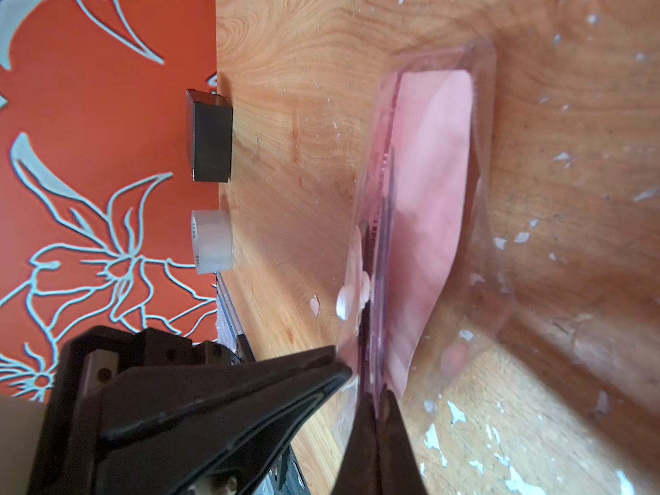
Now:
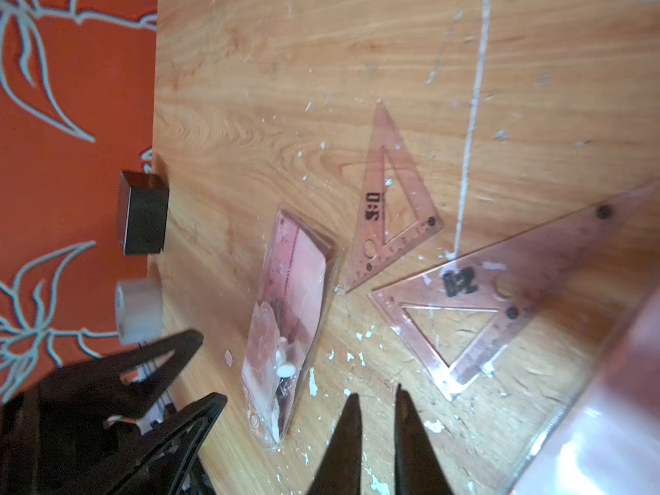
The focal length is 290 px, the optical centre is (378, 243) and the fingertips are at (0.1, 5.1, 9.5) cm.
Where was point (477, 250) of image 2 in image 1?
out of view
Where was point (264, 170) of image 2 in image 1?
[337, 24]
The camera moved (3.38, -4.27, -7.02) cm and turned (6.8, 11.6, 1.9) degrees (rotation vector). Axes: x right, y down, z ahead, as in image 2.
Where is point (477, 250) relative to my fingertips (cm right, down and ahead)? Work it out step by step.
Same point in image 1: out of view, so can't triangulate
Estimated depth ~ 13.1 cm
Right of the camera = (x - centre x) * depth / focal length = (477 - 378) * 13.1 / 290 = 4.5 cm
Down from the camera = (y - centre y) * depth / focal length = (250 - 243) * 13.1 / 290 = 0.3 cm
Offset = (right, down, depth) - fingertips = (4.5, 0.3, 13.1) - (0.1, 5.1, 9.5) = (4.4, -4.8, 3.6) cm
Is that point where the fingertips would close? no
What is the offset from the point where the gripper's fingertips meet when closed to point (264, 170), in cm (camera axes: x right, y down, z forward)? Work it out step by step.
Same point in image 1: (337, 24)
Lens distortion: small
Without the rotation = (337, 24) rotated by (-6.8, -11.6, -1.9) degrees = (274, 67)
Shift in y = 67 - 170 = -103 px
Pixels from centre = 67 - 243 = -176 px
Depth = (focal length * move down - pixels from centre * move ahead) / shift = (290 * (-4.27) - (-176) * (-7.02)) / (-103) = (-1238.3 - 1235.52) / (-103) = -2473.82 / (-103) = 24.0 cm
Right of the camera ~ -9.5 cm
Down from the camera ~ -5.7 cm
Offset = (right, down, depth) - fingertips = (-9.5, -5.7, 24.0) - (0.1, 5.1, 9.5) = (-9.6, -10.8, 14.5) cm
Is that point where the fingertips would close? no
